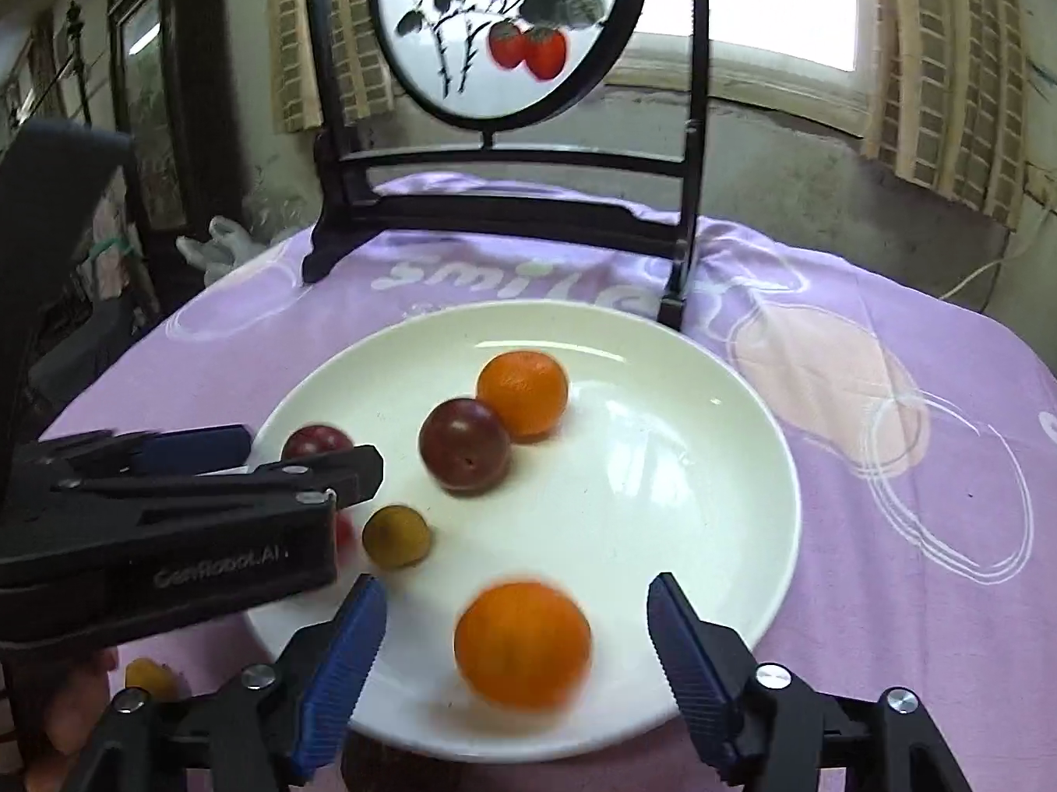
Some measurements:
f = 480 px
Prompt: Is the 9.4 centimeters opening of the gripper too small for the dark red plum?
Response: No.

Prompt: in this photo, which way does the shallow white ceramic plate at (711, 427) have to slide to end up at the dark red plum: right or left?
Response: Left.

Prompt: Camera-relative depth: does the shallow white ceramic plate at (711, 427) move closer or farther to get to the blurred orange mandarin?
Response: Closer.

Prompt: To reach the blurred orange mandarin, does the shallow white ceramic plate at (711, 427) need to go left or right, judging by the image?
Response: Left.

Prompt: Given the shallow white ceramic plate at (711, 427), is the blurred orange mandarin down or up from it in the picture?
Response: Down.

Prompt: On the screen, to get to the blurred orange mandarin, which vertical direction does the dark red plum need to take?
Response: Down.

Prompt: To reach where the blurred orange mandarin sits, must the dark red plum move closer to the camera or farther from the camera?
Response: Closer.

